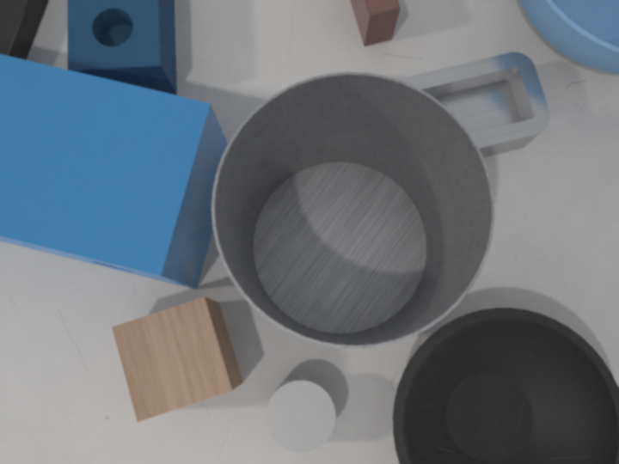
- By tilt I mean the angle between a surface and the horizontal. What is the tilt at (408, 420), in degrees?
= 55
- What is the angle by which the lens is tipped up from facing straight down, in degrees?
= 10
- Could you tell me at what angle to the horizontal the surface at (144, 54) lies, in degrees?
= 0
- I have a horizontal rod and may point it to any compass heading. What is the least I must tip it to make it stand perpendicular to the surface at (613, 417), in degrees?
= 11
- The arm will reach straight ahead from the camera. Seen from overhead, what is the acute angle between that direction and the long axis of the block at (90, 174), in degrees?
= 75
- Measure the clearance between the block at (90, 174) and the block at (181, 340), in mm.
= 10
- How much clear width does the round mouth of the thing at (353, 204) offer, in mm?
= 105
